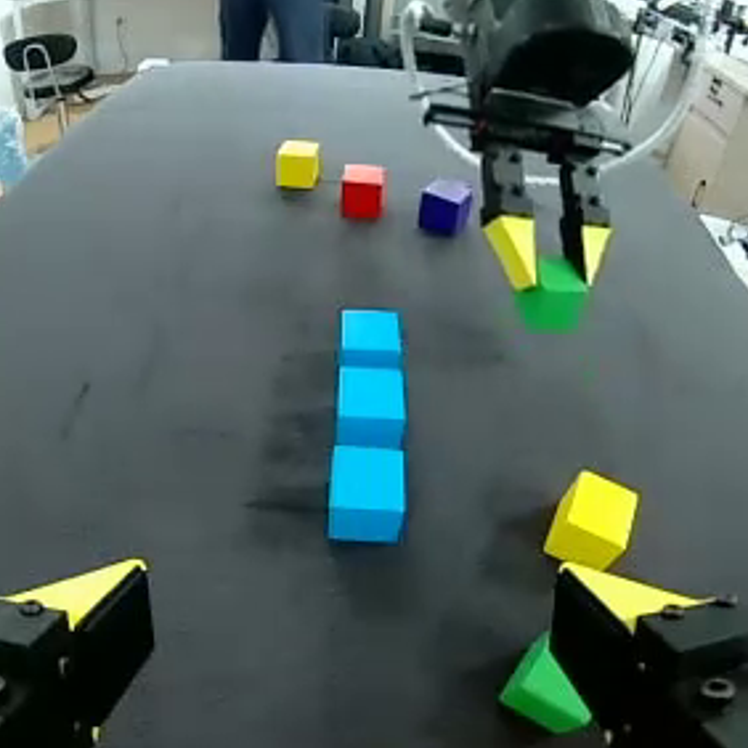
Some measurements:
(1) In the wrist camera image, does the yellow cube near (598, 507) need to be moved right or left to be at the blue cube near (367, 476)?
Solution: left
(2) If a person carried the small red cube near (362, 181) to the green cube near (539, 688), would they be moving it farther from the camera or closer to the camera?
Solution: closer
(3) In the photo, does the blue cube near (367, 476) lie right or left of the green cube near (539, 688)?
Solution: left
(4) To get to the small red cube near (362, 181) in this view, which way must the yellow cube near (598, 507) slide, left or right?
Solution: left
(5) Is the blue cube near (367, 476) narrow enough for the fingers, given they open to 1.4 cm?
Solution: No.
